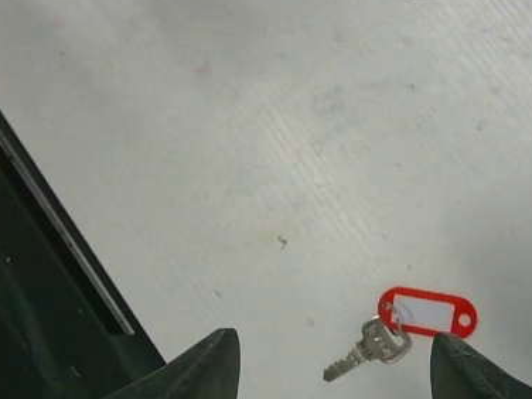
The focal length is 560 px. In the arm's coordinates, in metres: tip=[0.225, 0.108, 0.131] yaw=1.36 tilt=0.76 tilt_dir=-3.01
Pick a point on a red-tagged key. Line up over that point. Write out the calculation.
Red-tagged key: pixel (425, 311)
Where the gripper would land: (420, 270)
Offset right in the picture ≈ 0.003 m
Offset up in the picture ≈ -0.021 m
Picture right, in the arm's axes = (cos(yaw), sin(yaw)) = (cos(1.36), sin(1.36)) = (0.209, 0.978)
Picture up, in the arm's axes = (-sin(yaw), cos(yaw)) = (-0.978, 0.209)
Move = offset right × picture right + offset up × picture up = 0.003 × (0.209, 0.978) + (-0.021) × (-0.978, 0.209) = (0.021, -0.001) m
New position = tip + move = (0.225, 0.108) + (0.021, -0.001) = (0.246, 0.107) m
Length of the move = √(0.021² + (-0.001)²) = 0.021 m
Lined up before moving (within 0.02 m)? 0.021 ≥ 0.02, so no
